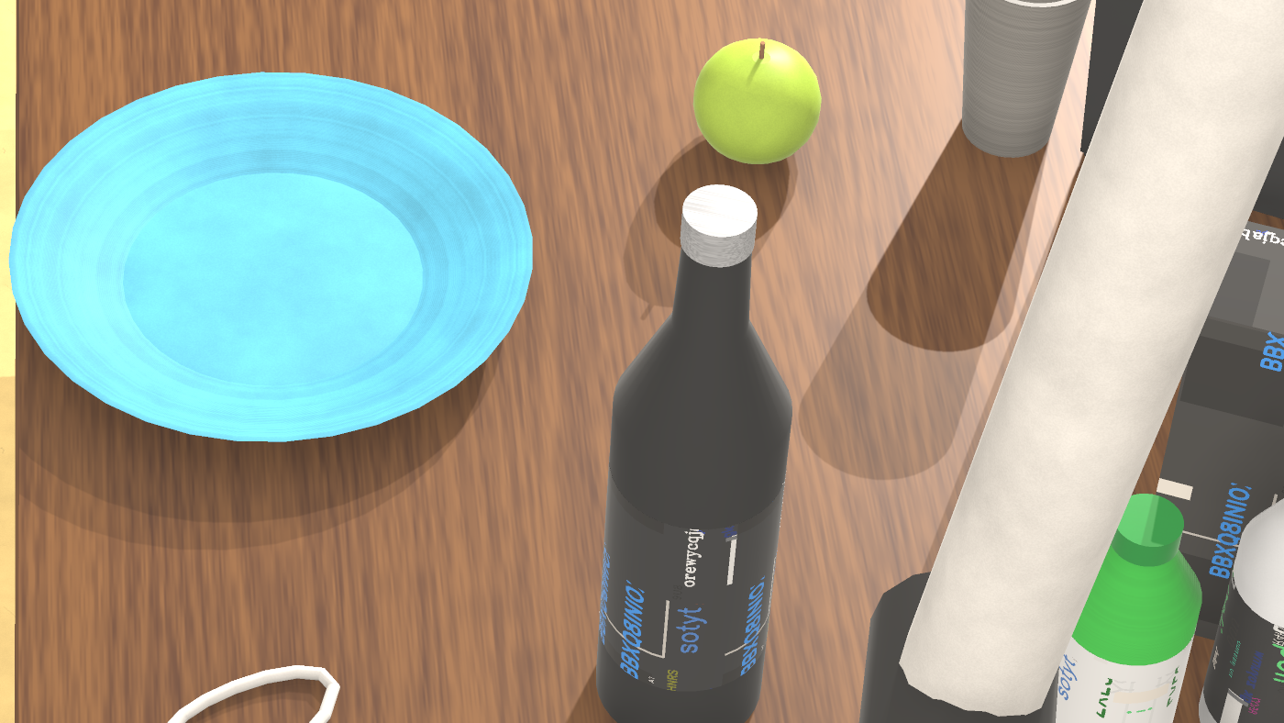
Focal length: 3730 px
From this vantage point, how far off is the bottle at [1134, 624]?
A: 2.1 ft
B: 5.2 ft
C: 3.3 ft
B
How far away does the plate at [271, 257] sit from the point where this was shot?
A: 3.8 ft
B: 2.3 ft
C: 6.2 ft
C
Tell me which of the spot at [1276, 653] and the spot at [1165, 340] sits nearer to the lens.
A: the spot at [1276, 653]
B: the spot at [1165, 340]
B
I need to know which of the spot at [1189, 311] and the spot at [907, 329] is farther from the camera.
A: the spot at [1189, 311]
B: the spot at [907, 329]
B
